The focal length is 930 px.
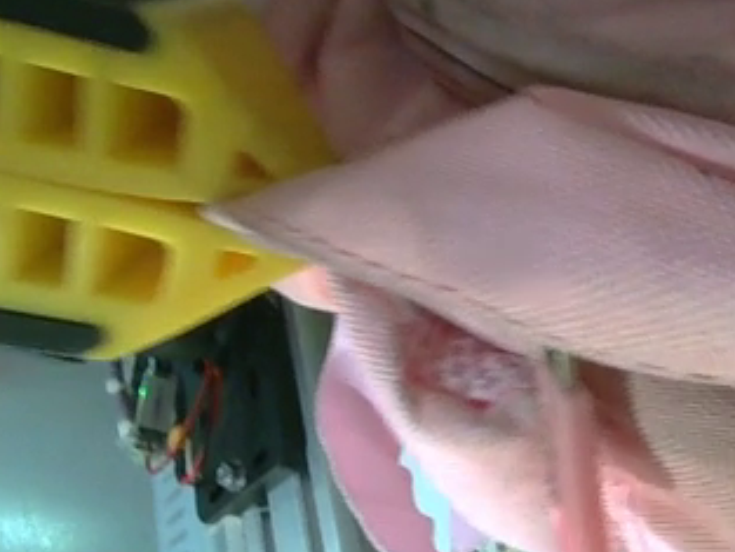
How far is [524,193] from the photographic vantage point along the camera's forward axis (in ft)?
0.30

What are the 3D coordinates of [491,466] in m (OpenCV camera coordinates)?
(0.016, 0.024, 0.118)

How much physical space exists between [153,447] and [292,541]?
0.11m

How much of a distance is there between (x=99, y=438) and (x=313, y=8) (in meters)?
0.40

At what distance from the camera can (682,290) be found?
76mm

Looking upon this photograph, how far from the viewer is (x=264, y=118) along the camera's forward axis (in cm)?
13.2

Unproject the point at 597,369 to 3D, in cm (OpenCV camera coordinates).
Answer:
(2.6, 1.1, 10.2)

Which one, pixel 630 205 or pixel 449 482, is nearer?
pixel 630 205

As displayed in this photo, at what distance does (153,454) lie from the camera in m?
0.46

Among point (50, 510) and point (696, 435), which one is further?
point (50, 510)

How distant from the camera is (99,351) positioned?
14.2cm

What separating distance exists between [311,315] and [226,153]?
0.28m

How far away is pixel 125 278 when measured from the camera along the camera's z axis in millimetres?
141

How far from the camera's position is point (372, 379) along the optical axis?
0.13m

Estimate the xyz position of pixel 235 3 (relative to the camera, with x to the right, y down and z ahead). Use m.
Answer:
(-0.020, -0.042, 0.145)

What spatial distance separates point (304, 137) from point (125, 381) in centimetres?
39.4

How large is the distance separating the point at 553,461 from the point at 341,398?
0.317 feet

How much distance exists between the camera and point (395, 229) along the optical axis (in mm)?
102

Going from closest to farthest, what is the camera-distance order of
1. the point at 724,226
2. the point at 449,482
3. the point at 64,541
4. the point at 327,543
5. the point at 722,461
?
the point at 724,226 → the point at 722,461 → the point at 449,482 → the point at 327,543 → the point at 64,541

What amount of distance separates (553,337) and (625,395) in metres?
0.02

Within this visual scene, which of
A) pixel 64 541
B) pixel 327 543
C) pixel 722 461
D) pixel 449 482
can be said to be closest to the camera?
pixel 722 461

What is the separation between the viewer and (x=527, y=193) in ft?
0.30

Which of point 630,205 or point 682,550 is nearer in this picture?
point 630,205
